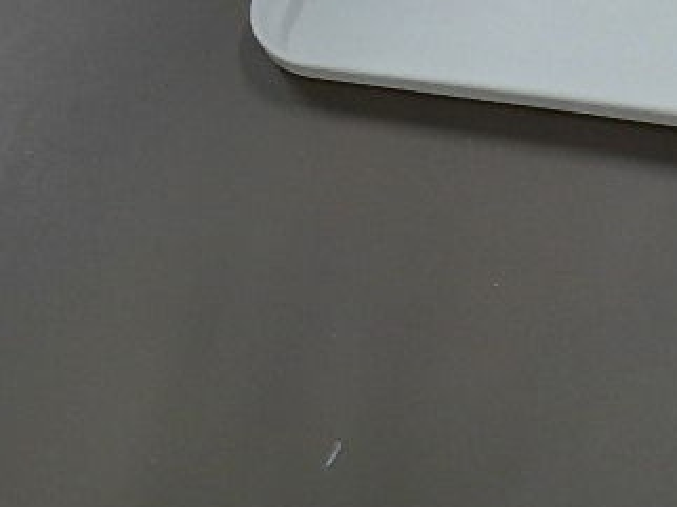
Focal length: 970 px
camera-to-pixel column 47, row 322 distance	34.2 centimetres
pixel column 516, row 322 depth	31.0 centimetres
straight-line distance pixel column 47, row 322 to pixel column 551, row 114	19.3 centimetres
